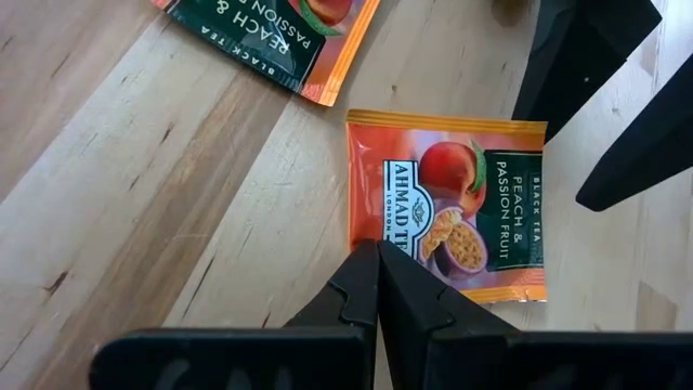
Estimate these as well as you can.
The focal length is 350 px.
Operator: Can you tell how far pixel x=401, y=129 is from the camera?
A) 3 inches
B) 4 inches
Robot: B
Operator: Estimate the camera's range to pixel x=157, y=250.
A) 5 inches
B) 3 inches
Robot: B
Operator: Pixel x=42, y=251 or the orange tea sachet seen at x=446, y=206: which one is nearer the camera?
A) pixel x=42, y=251
B) the orange tea sachet seen at x=446, y=206
Robot: A
Operator: I'm trying to tell which is farther from the camera, pixel x=227, y=235 or pixel x=478, y=216.
A) pixel x=227, y=235
B) pixel x=478, y=216
Robot: B
Operator: dist the orange tea sachet seen at x=446, y=206 to pixel x=157, y=250?
A) 3 inches
B) 1 inch
Robot: A
Operator: From the camera, how far is pixel x=363, y=163?
A) 14 inches
B) 7 inches
C) 4 inches
Robot: C
Operator: Tell me the distance between pixel x=227, y=235 and pixel x=478, y=216.
A) 3 inches
B) 6 inches
Robot: A
Operator: Tell me the distance between the camera and pixel x=112, y=118.
A) 6 inches
B) 10 inches
C) 3 inches
Robot: C
